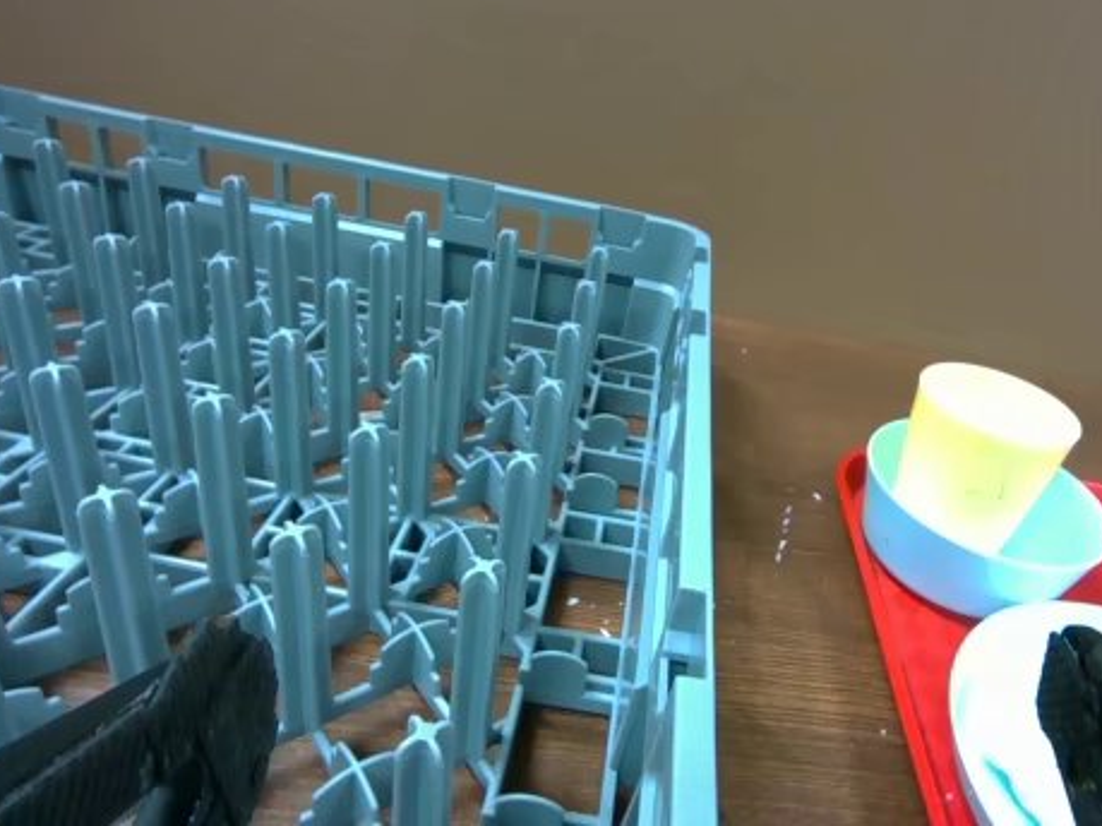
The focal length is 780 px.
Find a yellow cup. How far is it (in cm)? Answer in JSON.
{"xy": [990, 440], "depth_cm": 34.5}
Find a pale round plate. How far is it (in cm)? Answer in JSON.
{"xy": [1011, 781], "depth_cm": 27.3}
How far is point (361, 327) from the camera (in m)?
0.449
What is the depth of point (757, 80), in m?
0.544
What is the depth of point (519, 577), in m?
0.282
